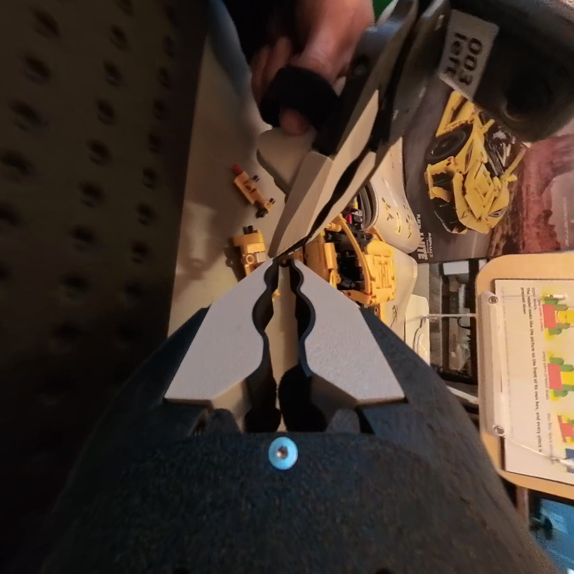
Estimate how far pixel <219, 99> lies from pixel <28, 320> in the physical scene. Report lengths in m. Answer in JSON.
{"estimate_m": 0.195}
Which object, pixel <456, 95> or pixel <28, 320>, has more distance to the camera? Answer in JSON.
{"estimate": "pixel <456, 95>"}
At what distance from the camera does pixel <404, 317> appear? Report lengths in m. Answer in JSON.
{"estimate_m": 0.465}
Give the depth of pixel <551, 345> relative to the camera. Report lengths in m. Answer in JSON.
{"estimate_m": 0.354}
